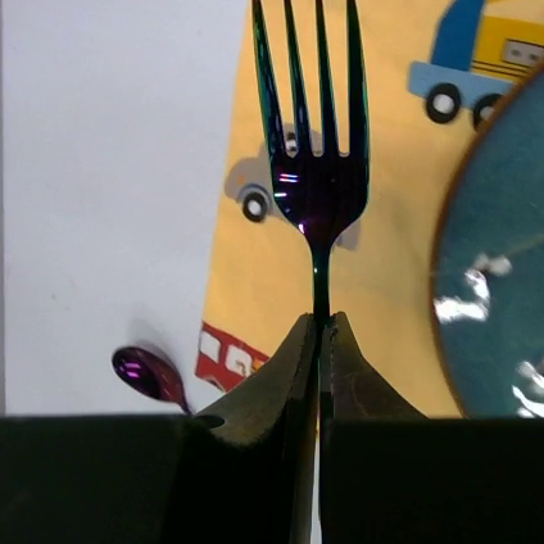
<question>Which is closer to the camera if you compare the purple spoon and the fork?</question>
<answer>the fork</answer>
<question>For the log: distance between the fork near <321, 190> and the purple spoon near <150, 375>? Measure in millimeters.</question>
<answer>approx. 258 mm</answer>
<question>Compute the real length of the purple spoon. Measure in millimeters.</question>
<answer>approx. 56 mm</answer>
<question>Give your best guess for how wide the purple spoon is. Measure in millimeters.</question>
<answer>approx. 27 mm</answer>
